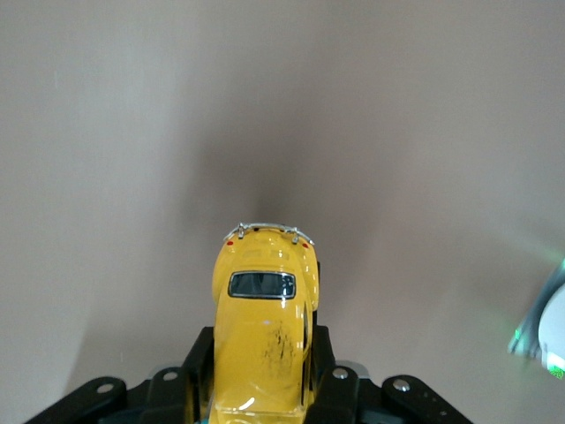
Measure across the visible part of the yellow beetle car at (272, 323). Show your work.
True span ≈ 3.6 cm
Endpoints: (215, 322), (311, 325)
Span in the image = √((311 - 215)² + (325 - 322)²) = 96 px
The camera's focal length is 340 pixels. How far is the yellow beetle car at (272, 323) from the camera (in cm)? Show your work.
Depth = focal length · true span / span in the image = 340 · 3.6 / 96 = 12.8 cm
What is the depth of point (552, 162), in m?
0.468
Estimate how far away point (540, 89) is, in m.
0.430
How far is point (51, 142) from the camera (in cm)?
30.1
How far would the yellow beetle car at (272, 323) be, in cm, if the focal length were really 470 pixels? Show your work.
Depth = focal length · true span / span in the image = 470 · 3.6 / 96 = 17.6 cm
